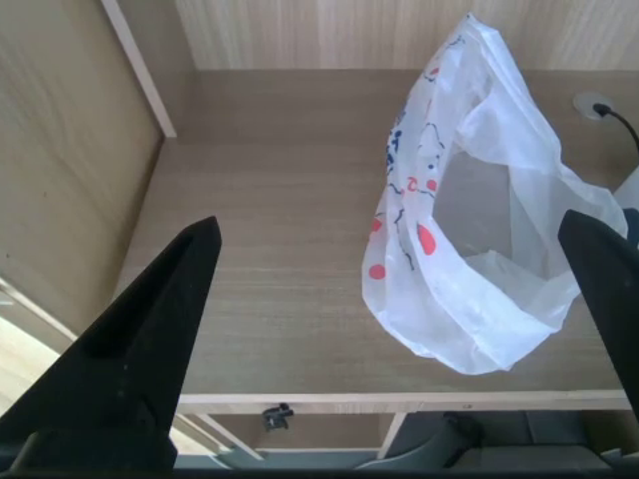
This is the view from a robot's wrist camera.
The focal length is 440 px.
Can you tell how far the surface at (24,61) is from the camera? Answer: roughly 0.365 m
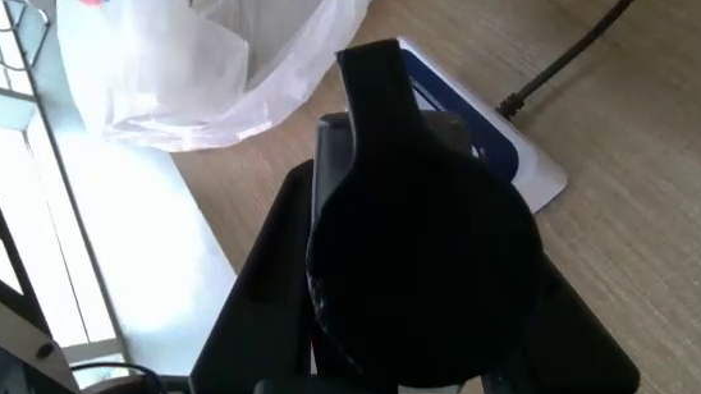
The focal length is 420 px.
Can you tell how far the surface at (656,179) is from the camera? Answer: roughly 0.185 m
